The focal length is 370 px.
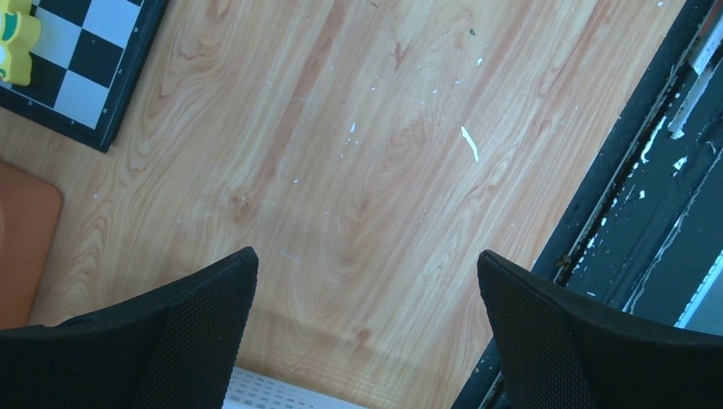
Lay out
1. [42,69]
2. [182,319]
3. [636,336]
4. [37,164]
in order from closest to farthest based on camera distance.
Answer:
[636,336], [182,319], [42,69], [37,164]

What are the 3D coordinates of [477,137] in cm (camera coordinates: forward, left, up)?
(33.2, -9.8, 6.4)

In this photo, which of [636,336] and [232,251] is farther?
[232,251]

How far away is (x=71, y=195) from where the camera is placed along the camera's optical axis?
1.090 feet

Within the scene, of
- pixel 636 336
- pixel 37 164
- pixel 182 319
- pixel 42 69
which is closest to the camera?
pixel 636 336

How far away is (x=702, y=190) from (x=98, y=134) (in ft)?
1.78

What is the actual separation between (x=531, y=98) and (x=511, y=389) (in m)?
0.28

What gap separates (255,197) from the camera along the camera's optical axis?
1.103 ft

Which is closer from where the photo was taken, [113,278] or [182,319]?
[182,319]

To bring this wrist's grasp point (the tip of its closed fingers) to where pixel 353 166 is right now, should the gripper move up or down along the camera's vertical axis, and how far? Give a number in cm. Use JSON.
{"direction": "up", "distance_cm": 5.6}

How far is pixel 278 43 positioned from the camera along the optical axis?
317 mm

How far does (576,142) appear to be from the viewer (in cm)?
33.5

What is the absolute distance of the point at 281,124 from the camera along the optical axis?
0.33m

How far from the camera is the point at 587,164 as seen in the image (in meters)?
0.34

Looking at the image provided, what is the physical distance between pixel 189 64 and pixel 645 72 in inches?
16.04

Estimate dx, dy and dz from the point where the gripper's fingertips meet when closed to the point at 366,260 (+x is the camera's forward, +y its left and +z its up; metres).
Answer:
(0.198, 0.001, -0.030)

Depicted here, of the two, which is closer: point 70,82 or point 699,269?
point 70,82

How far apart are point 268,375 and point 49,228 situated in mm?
238

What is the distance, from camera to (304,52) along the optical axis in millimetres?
319

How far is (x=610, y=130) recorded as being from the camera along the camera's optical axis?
1.098ft

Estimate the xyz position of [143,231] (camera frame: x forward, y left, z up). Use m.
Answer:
(0.339, 0.208, -0.021)

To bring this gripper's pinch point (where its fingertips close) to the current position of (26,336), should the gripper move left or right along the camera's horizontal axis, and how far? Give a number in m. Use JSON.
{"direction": "left", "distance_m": 0.046}

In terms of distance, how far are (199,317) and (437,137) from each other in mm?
274

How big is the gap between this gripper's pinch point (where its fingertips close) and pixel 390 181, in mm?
193

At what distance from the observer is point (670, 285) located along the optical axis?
13.88 inches

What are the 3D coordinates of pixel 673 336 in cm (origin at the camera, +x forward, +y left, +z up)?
(6.2, -5.3, -2.2)

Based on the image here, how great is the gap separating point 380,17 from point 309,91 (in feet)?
0.29
